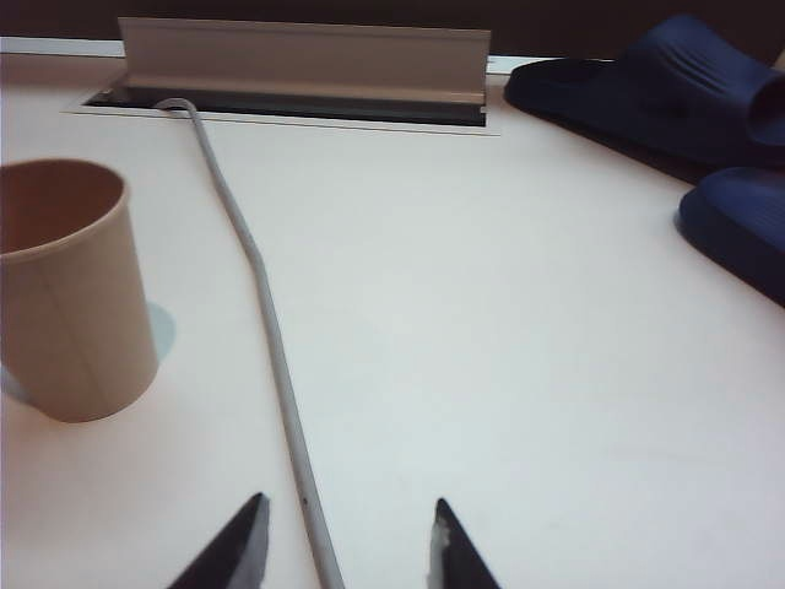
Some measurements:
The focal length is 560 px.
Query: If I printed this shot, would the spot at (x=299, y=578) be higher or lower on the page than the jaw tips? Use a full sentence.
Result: The spot at (x=299, y=578) is lower in the shot.
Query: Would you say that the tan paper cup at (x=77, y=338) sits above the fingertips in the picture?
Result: Yes.
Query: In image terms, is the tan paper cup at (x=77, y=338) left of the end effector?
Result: Yes.
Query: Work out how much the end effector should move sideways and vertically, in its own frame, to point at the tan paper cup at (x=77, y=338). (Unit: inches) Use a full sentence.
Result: The sideways and vertical offset from the gripper's axis to the tan paper cup at (x=77, y=338) is 4.5 in left and 1.7 in down.
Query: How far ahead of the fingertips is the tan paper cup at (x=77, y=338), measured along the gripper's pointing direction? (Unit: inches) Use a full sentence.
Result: Counting only the direction the gripper points, the tan paper cup at (x=77, y=338) is ahead of the jaw tips by 4.2 in.
